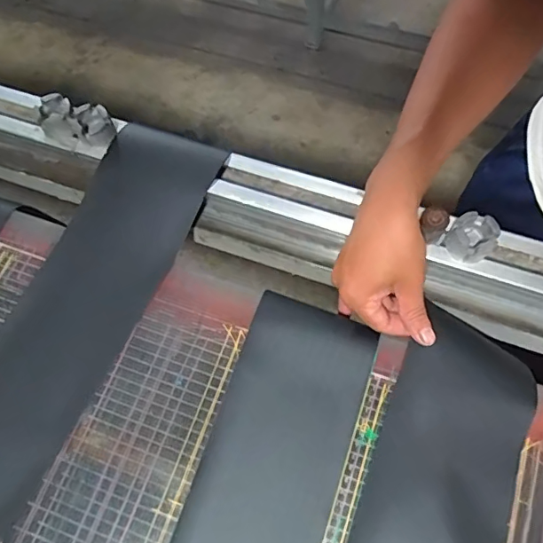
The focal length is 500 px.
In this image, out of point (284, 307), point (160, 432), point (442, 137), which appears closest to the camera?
point (442, 137)

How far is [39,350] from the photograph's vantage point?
46.9cm

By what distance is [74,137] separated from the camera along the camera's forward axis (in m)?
0.515

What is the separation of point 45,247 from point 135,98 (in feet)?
3.697

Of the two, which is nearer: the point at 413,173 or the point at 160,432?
the point at 413,173

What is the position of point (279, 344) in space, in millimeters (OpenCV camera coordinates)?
(8, 68, 462)

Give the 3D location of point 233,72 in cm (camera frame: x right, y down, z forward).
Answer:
(-11.7, -61.9, 154.0)

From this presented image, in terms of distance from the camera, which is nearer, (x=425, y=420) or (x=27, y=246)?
(x=425, y=420)

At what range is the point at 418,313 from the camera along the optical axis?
421 mm

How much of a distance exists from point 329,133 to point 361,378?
3.705 feet

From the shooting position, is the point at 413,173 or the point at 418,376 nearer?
the point at 413,173

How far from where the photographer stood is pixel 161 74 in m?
1.527

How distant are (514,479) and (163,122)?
1356mm

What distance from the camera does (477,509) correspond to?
40.4 centimetres

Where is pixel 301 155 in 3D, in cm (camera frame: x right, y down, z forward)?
(8.6, -33.7, 144.2)

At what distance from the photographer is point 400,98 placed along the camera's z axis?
4.848ft

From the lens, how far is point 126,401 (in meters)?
0.444

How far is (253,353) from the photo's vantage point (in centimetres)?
45.6

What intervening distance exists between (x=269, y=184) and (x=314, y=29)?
126.6 cm

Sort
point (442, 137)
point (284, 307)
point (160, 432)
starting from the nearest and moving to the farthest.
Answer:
point (442, 137)
point (160, 432)
point (284, 307)

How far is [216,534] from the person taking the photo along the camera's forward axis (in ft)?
1.310

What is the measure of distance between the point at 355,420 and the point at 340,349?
0.065m

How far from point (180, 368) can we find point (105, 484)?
0.374 ft
